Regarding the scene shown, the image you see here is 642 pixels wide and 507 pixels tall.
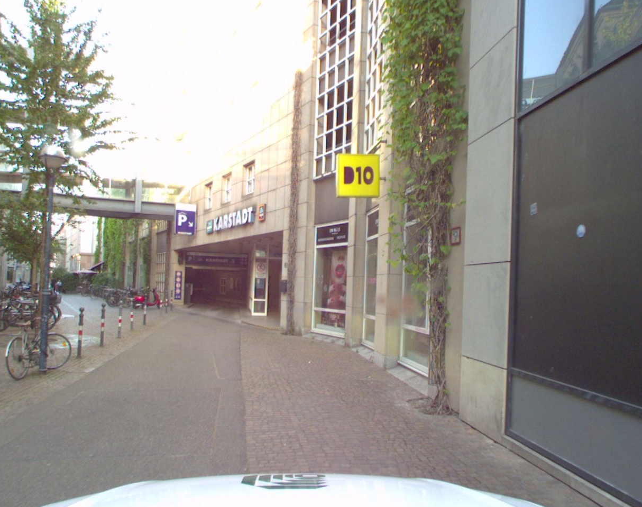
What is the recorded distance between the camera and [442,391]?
6525 mm

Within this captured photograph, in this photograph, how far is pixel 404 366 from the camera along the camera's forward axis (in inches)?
358

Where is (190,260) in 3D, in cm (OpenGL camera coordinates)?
(-758, -44, -2899)

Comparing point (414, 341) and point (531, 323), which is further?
point (414, 341)

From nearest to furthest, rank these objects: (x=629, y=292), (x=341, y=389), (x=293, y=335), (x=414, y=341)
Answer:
1. (x=629, y=292)
2. (x=341, y=389)
3. (x=414, y=341)
4. (x=293, y=335)

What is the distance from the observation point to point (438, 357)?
669cm

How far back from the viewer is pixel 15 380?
763 cm

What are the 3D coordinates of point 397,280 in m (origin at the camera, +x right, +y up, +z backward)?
(1.39, -0.52, -9.69)

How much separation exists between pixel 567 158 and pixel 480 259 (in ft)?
4.99

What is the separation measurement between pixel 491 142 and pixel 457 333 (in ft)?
7.01

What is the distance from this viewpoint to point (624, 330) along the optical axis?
3518 millimetres

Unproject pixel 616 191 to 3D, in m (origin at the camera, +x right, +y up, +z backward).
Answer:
(1.98, 0.40, -3.69)

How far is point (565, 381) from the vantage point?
4123 millimetres

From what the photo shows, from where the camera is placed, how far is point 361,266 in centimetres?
1265

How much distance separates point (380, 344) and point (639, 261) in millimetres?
6427

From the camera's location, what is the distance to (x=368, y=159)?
10.1 meters

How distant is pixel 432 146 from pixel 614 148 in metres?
3.21

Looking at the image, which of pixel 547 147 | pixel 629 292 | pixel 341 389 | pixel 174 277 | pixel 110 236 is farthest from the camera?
pixel 110 236

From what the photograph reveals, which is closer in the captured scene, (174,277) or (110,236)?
(174,277)

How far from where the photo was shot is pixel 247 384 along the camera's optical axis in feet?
25.0

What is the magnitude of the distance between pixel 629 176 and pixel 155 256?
32577mm

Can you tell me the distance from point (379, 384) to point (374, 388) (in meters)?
0.41

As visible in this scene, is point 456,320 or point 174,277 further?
point 174,277
